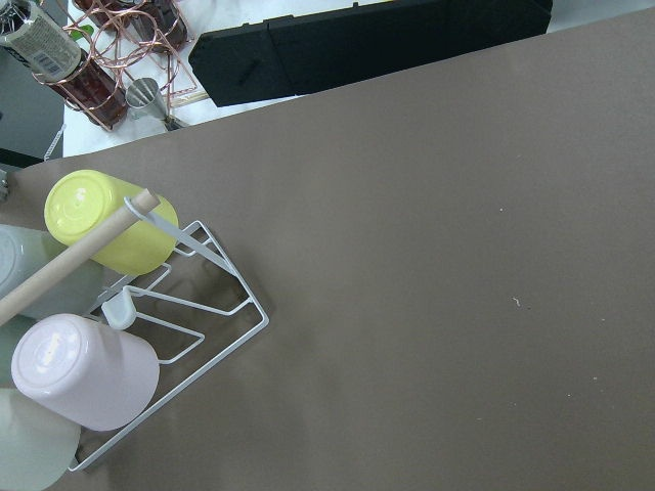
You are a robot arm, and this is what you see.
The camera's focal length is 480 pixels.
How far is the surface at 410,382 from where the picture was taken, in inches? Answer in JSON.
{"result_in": 16.2}
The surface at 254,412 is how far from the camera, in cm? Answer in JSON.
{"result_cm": 42.9}
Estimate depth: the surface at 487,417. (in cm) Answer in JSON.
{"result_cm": 39.2}
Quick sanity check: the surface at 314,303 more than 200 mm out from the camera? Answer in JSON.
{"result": true}
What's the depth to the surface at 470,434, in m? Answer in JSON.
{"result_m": 0.391}
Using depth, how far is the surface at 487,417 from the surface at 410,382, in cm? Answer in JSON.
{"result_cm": 6.7}
